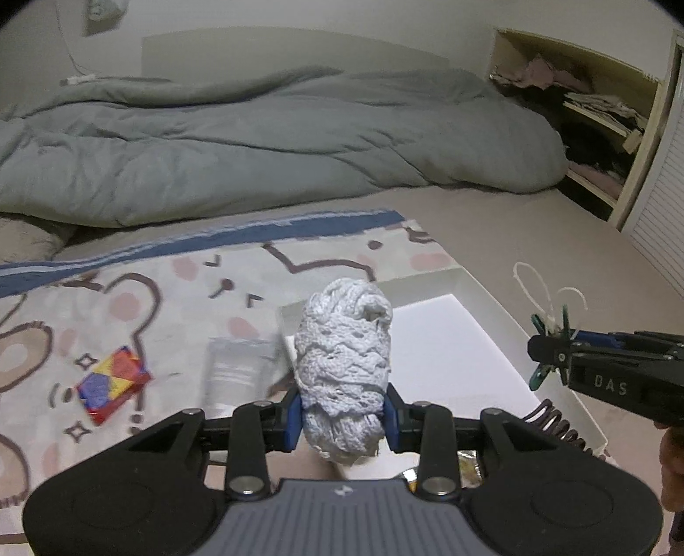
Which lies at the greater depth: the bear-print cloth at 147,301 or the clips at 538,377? the bear-print cloth
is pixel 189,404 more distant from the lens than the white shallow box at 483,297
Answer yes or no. no
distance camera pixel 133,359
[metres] 0.314 m
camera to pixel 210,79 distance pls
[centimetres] 87.9 cm
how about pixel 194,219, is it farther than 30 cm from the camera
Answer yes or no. yes
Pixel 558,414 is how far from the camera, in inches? 10.8 in
